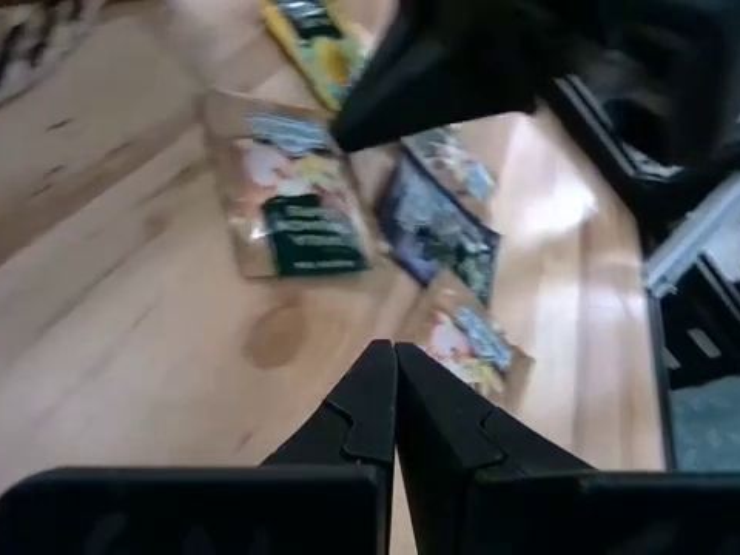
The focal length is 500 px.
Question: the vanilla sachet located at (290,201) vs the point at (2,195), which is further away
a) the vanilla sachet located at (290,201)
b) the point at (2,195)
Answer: a)

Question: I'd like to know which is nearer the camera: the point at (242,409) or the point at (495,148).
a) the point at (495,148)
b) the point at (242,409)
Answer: b)

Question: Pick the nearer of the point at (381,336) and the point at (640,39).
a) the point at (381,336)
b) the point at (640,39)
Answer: b)

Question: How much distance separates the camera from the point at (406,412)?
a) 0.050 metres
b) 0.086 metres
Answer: b)

